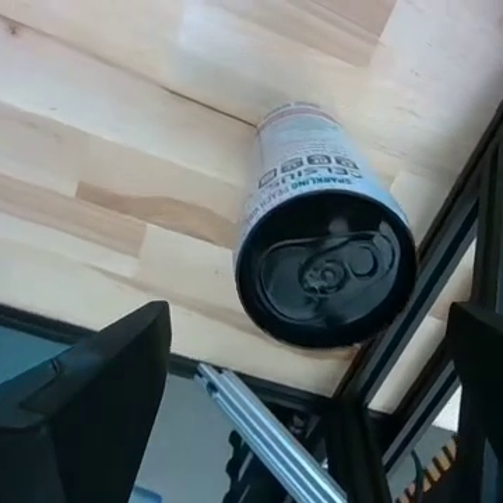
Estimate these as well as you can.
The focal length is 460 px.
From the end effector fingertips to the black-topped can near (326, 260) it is 3.0 centimetres.
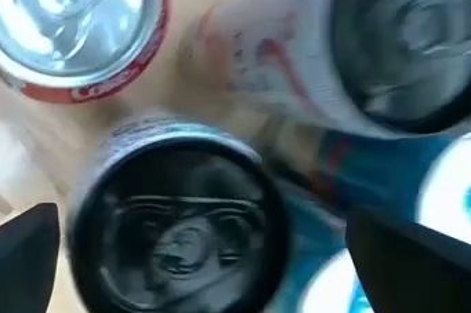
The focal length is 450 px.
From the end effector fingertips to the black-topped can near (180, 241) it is 0.9 centimetres.
